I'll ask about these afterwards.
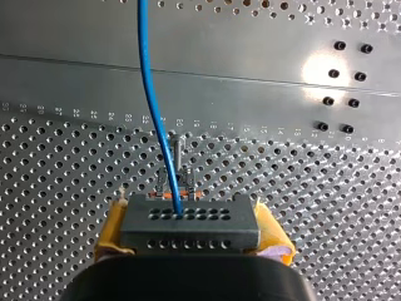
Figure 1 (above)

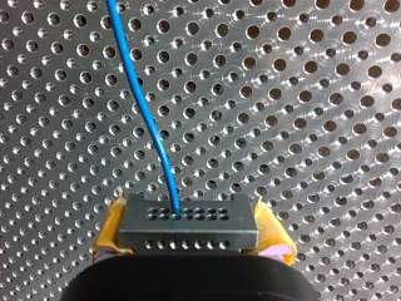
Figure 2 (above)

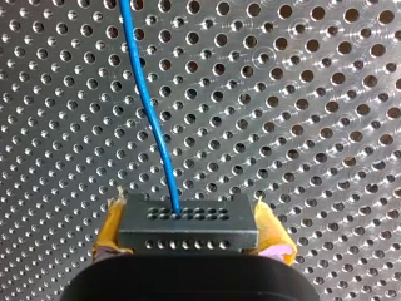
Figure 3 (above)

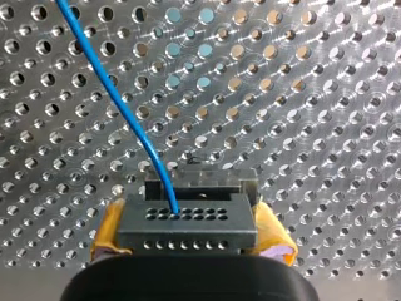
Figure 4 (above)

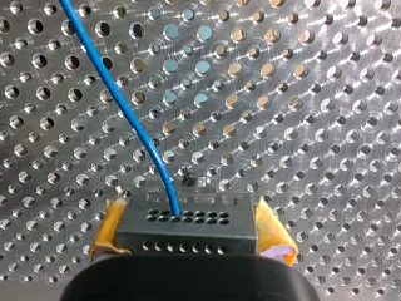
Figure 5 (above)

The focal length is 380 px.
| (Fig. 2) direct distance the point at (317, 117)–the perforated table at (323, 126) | 0.4 in |
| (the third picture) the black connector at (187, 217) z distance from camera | 4.5 in |
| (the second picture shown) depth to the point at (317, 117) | 10.7 in |
